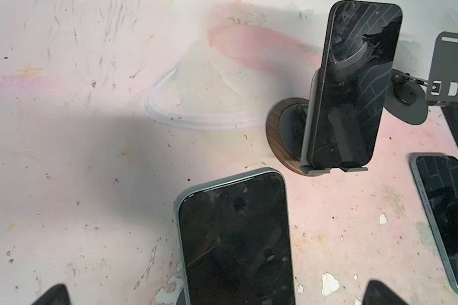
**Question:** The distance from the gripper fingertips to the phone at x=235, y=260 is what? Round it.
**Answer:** Estimated at 0.09 meters.

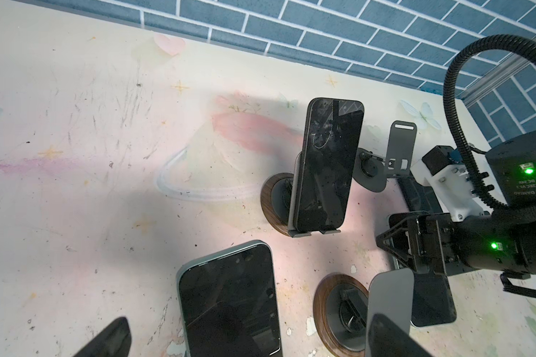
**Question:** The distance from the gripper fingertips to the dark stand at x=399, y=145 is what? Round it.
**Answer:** Estimated at 0.39 meters.

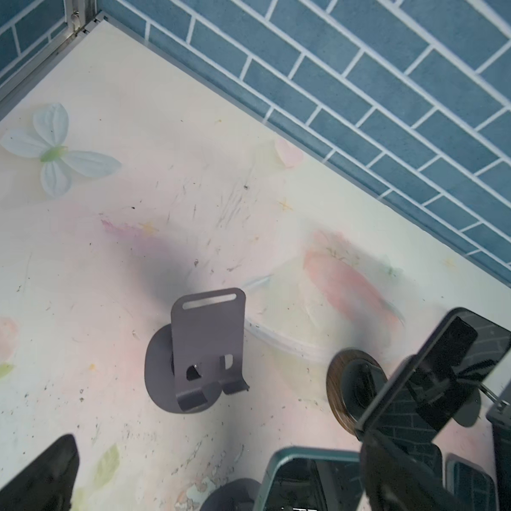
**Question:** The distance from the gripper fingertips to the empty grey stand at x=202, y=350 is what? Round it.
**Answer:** Estimated at 0.13 meters.

